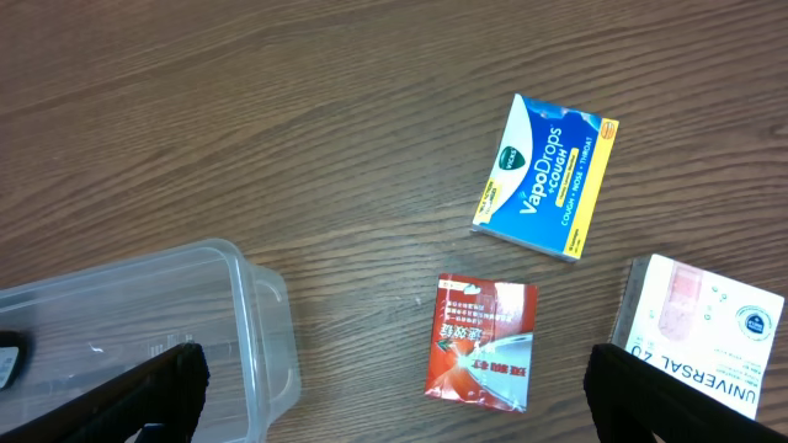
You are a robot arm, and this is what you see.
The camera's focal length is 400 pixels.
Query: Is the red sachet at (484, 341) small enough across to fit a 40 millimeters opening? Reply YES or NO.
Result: NO
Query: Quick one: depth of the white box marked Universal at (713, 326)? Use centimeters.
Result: It's roughly 25.4 centimeters from the lens.
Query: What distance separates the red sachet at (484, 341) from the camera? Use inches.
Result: 11.0 inches or so.
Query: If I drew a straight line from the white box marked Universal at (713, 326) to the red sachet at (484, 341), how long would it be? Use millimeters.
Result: About 145 millimeters, straight-line.
